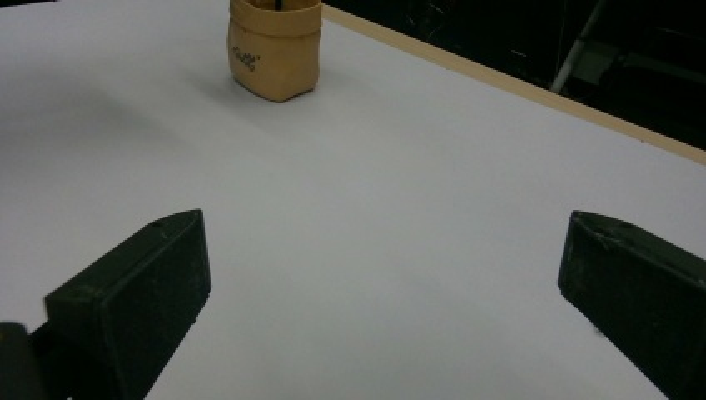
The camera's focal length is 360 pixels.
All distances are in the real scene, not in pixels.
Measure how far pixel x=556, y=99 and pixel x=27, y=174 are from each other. about 50.4 centimetres
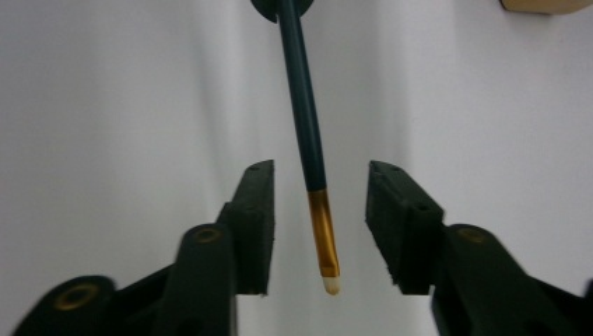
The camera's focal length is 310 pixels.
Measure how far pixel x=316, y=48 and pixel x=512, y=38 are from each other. about 13.6 centimetres
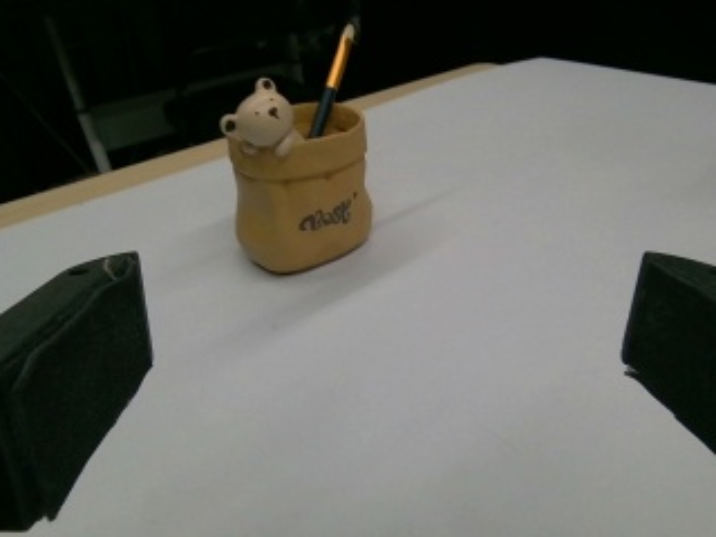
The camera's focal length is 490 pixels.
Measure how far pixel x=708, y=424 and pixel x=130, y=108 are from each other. about 171.2 centimetres
